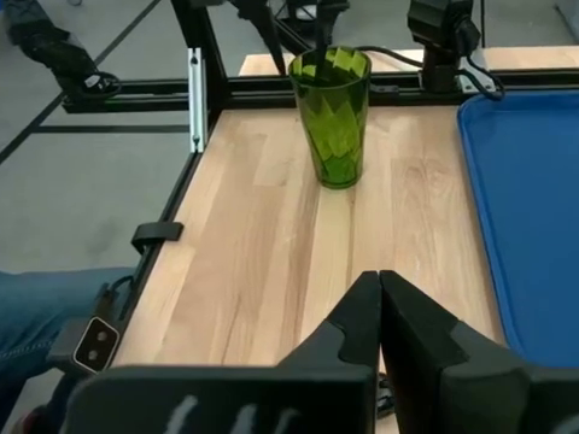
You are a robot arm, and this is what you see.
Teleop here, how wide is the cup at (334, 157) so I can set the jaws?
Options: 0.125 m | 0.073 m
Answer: 0.073 m
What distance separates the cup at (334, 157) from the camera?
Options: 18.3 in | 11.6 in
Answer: 18.3 in
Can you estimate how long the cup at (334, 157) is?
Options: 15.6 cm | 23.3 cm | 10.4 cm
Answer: 15.6 cm
